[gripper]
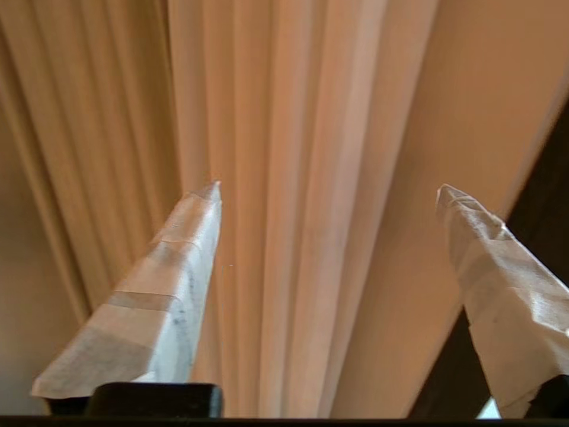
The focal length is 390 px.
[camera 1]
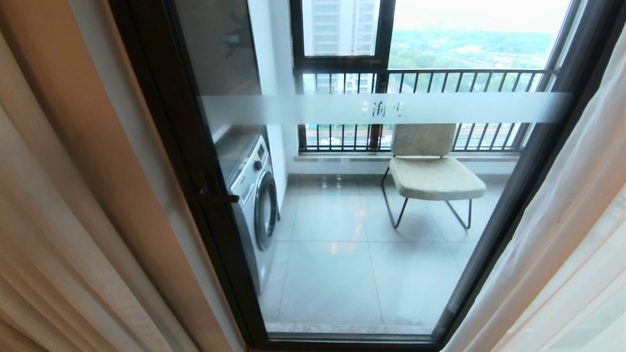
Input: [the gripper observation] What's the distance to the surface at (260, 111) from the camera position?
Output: roughly 0.452 m
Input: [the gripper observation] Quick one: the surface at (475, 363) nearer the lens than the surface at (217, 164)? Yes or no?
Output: no
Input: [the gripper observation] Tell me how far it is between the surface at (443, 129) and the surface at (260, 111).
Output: roughly 0.208 m
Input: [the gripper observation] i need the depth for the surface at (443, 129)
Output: roughly 0.426 m
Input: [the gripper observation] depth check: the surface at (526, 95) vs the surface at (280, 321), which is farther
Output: the surface at (280, 321)
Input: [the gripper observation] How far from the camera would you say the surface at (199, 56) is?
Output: roughly 0.474 m
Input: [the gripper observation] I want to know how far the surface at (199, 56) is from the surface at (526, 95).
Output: roughly 0.362 m
